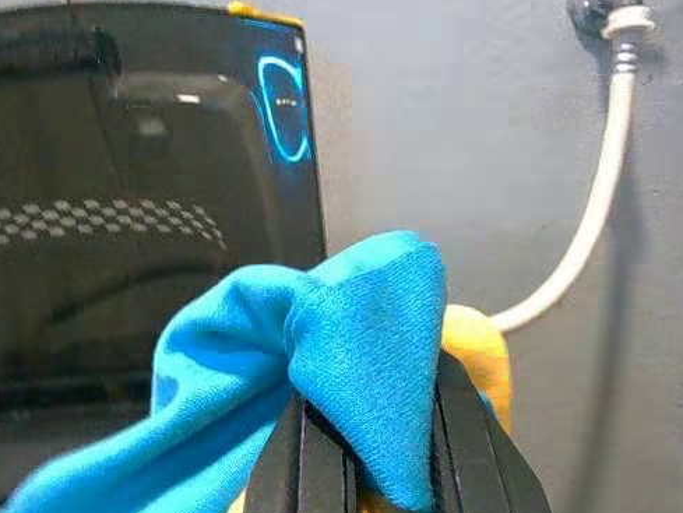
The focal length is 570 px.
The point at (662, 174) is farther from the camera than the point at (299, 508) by 0.48 m.
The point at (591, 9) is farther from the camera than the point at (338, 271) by 0.43 m.
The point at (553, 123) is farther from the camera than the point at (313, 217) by 0.13 m.
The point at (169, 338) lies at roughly 0.11 m from the camera.
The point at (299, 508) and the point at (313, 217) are 0.35 m apart.
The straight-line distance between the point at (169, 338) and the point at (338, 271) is 0.04 m.
